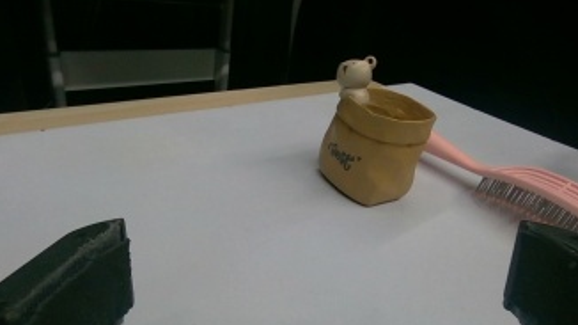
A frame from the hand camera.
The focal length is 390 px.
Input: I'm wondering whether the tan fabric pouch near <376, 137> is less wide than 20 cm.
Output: Yes
